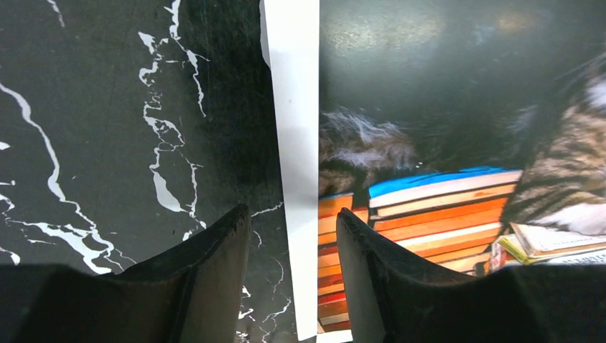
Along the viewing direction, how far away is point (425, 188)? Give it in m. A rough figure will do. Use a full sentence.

From where the picture was taken, point (425, 188) is about 0.16 m away.

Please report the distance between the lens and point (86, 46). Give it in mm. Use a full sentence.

The distance between the lens and point (86, 46) is 95 mm.

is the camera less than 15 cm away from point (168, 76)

Yes

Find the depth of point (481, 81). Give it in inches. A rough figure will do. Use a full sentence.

The estimated depth of point (481, 81) from the camera is 5 in.

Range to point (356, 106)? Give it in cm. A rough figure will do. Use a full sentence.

Point (356, 106) sits 12 cm from the camera.

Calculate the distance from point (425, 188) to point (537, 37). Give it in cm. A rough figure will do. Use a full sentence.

The actual distance between point (425, 188) and point (537, 37) is close to 8 cm.

